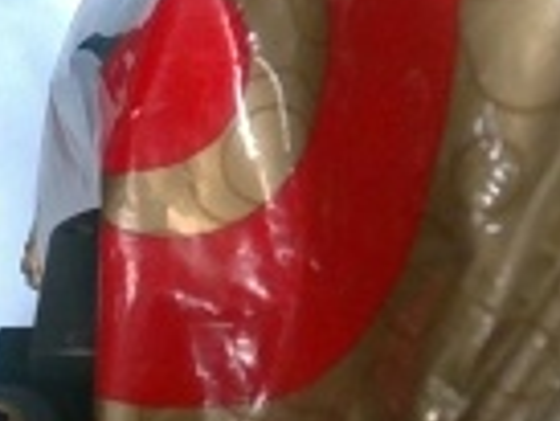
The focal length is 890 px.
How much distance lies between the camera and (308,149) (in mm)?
72

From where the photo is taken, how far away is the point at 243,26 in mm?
75

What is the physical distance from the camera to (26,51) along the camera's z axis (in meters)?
0.312

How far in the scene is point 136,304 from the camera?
7.3 centimetres

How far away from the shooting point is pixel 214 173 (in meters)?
0.074

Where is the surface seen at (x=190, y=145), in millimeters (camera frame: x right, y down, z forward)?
(-8, -5, 74)

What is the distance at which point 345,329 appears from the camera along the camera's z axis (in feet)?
0.225

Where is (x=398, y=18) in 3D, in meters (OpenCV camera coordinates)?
(0.008, -0.014, 0.068)

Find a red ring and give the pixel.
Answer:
[386, 91]

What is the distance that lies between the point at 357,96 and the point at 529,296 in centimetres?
2.0

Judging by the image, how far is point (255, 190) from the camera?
0.074 meters

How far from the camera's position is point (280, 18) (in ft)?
0.243
